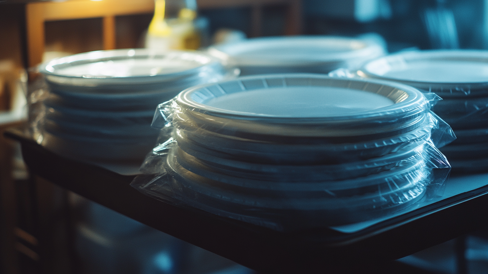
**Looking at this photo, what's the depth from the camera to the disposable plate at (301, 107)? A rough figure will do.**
approximately 61 cm

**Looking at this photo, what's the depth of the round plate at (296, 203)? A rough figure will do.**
approximately 54 cm

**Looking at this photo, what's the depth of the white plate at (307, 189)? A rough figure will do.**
approximately 54 cm

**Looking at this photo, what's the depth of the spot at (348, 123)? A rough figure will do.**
approximately 53 cm

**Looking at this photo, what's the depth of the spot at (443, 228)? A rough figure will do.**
approximately 58 cm

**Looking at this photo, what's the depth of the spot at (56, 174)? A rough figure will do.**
approximately 77 cm

